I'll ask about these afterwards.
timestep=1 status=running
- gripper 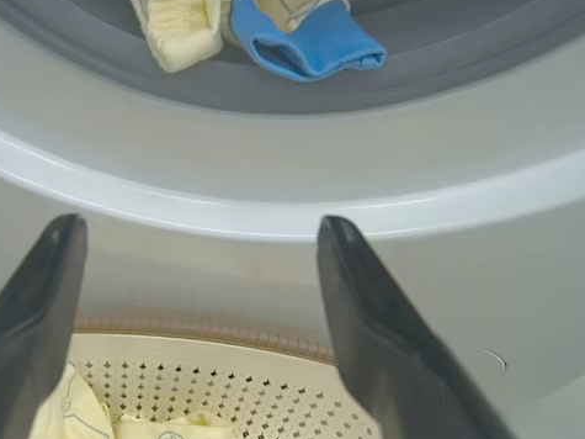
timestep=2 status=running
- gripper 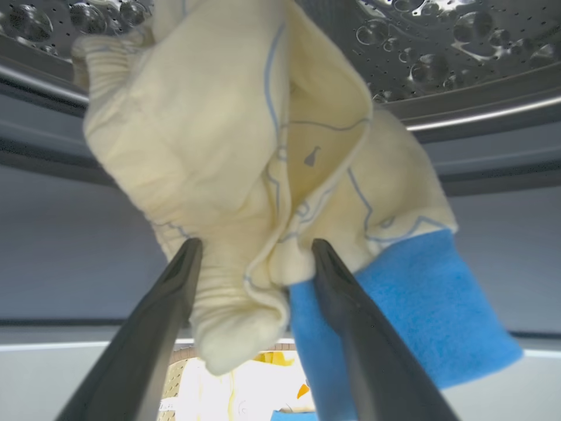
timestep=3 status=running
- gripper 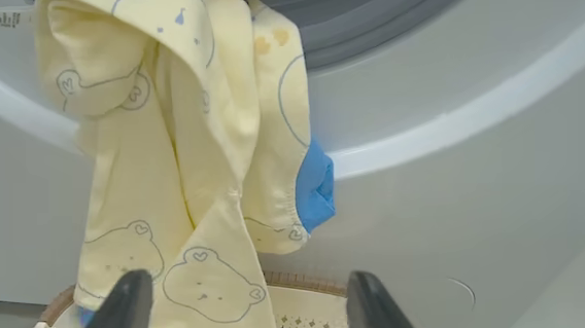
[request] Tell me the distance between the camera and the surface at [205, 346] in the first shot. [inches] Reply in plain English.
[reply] The depth is 15.9 in.
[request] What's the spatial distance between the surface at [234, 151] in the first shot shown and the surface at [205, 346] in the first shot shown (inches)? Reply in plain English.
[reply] Best guess: 6.1 in.
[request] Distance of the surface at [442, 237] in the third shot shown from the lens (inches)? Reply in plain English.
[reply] The depth is 15.8 in.
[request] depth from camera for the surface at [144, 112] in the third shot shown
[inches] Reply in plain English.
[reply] I'd say 12.0 in.
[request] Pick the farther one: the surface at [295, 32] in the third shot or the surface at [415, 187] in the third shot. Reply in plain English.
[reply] Farther: the surface at [415, 187] in the third shot
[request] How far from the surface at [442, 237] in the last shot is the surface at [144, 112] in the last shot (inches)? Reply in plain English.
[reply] My estimate is 9.6 in.
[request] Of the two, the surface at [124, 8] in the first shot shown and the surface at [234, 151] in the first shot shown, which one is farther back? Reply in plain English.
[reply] the surface at [234, 151] in the first shot shown
